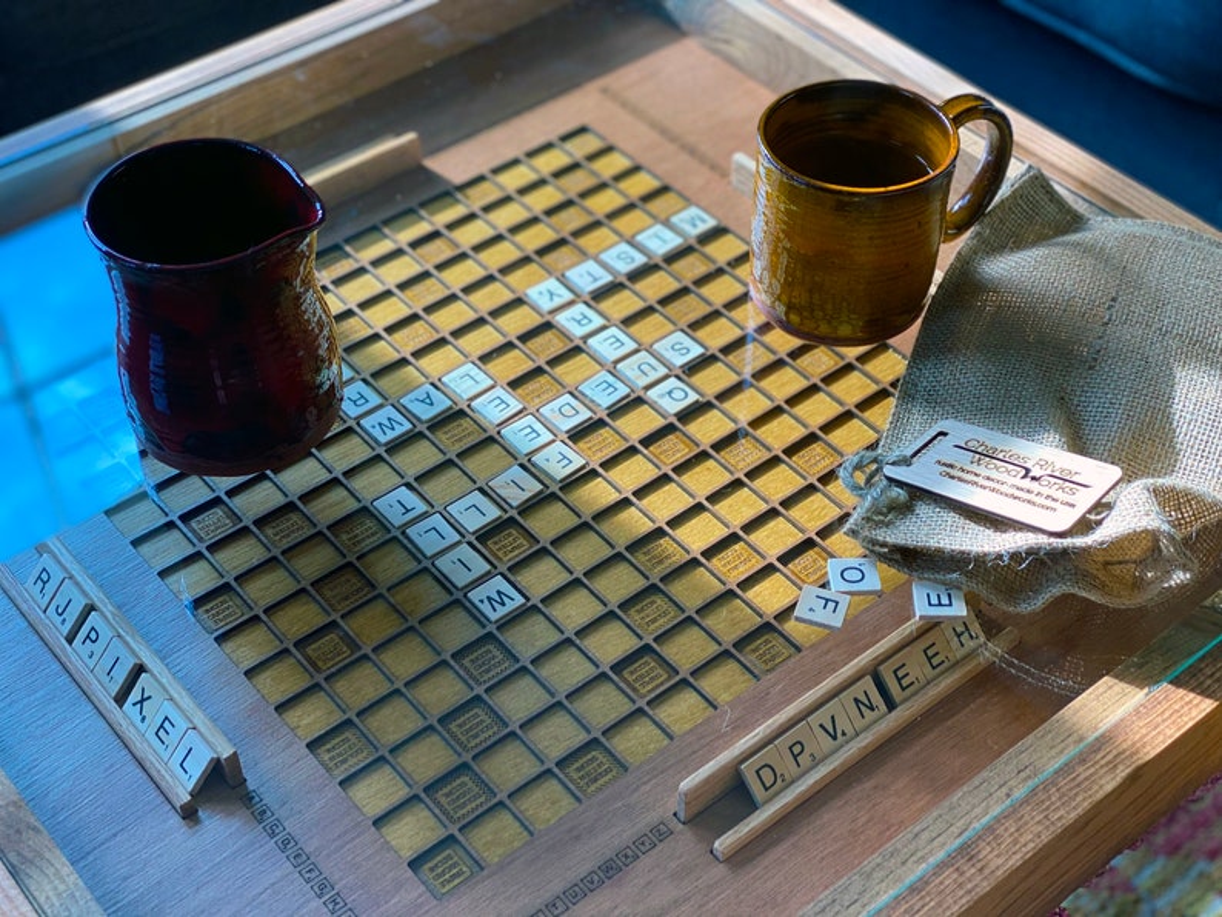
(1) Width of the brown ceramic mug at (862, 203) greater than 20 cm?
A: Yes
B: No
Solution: B
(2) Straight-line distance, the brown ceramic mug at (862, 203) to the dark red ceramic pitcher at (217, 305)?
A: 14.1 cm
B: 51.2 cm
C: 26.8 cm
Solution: C
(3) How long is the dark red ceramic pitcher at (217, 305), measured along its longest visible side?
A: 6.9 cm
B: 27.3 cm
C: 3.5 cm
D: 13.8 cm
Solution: D
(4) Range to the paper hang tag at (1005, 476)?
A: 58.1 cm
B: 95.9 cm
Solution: B
